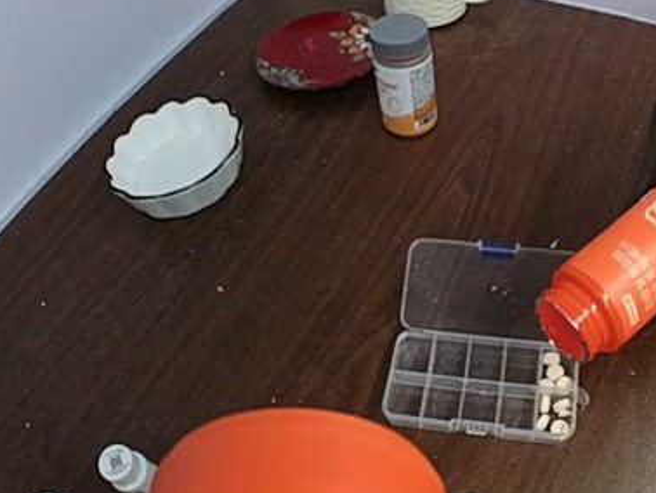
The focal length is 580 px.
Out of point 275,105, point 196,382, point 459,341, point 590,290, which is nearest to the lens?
point 590,290

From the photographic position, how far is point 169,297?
18.89 inches

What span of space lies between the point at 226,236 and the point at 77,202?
19.3cm

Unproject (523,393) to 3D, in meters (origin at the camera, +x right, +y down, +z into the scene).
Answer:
(0.130, 0.098, 0.367)

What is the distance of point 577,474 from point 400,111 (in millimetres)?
338

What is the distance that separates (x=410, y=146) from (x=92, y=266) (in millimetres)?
319

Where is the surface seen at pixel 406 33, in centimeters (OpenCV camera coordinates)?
(6.8, -17.7, 46.5)

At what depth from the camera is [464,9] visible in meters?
0.655

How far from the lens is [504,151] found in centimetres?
51.3

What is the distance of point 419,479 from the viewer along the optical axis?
0.268 ft

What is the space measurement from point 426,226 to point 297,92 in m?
0.235

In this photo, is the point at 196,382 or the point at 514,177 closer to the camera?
the point at 196,382

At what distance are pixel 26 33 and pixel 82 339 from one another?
350 mm

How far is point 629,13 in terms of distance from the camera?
0.651 meters

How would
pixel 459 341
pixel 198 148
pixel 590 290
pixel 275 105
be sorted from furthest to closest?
pixel 275 105, pixel 198 148, pixel 459 341, pixel 590 290

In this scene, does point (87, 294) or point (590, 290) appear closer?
point (590, 290)

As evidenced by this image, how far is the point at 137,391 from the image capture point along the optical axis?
0.430 m

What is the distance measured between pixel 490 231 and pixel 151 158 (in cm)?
34.1

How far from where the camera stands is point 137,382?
43.4 centimetres

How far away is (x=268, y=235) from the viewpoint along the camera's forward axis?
503 millimetres

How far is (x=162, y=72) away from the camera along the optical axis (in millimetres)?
704

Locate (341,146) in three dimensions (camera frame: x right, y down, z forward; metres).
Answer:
(0.013, -0.096, 0.555)

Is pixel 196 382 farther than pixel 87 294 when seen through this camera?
No
